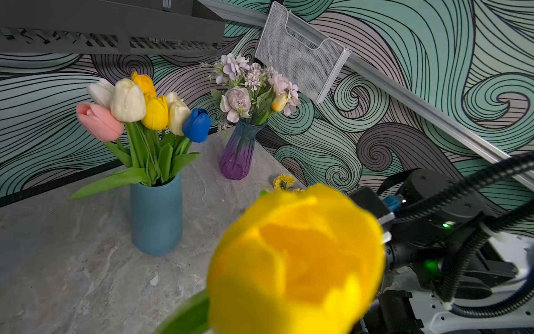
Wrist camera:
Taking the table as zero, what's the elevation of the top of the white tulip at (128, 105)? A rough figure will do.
roughly 36 cm
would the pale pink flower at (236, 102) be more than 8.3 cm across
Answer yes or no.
no
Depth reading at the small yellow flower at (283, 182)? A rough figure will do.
roughly 67 cm
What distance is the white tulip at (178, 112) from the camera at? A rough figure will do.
roughly 25 cm
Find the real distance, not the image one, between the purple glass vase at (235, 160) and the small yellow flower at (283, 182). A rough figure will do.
roughly 19 cm
